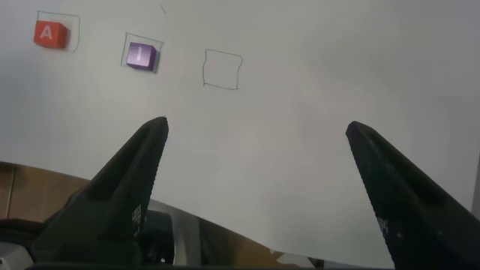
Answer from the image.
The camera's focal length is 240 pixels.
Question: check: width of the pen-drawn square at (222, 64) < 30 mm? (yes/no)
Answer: No

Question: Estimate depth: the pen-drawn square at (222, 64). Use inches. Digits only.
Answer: 12.9

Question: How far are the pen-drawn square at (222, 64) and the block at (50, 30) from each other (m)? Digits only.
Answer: 0.224

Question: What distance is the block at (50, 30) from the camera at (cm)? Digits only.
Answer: 31.0

